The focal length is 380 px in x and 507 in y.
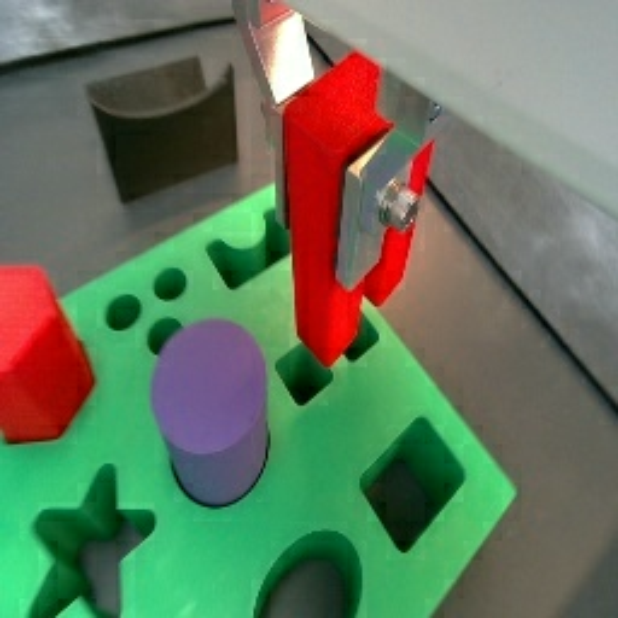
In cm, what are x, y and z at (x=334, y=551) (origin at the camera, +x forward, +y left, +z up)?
(20.6, -1.8, -9.8)

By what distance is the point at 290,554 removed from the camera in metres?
0.194

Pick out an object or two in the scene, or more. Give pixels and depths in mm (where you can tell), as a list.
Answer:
- paired square cut-outs (322, 370)
- green board (447, 544): 187 mm

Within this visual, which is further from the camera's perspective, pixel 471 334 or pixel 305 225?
pixel 471 334

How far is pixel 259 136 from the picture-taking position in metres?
0.415

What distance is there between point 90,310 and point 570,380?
352 millimetres

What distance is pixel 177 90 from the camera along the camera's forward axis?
0.410 meters

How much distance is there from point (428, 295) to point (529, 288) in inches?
3.47

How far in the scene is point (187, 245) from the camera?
266mm

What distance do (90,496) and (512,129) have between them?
21.2cm

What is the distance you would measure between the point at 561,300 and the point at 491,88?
1.002 feet

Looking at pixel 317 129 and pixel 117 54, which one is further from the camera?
pixel 117 54

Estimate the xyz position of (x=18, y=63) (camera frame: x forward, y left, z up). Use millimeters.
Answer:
(440, 333, 218)

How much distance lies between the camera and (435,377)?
0.288 m

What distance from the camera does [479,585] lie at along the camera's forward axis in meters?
0.223

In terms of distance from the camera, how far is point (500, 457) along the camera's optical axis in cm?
26.1

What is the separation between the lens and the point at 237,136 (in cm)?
41.3

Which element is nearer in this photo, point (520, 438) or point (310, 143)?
point (310, 143)
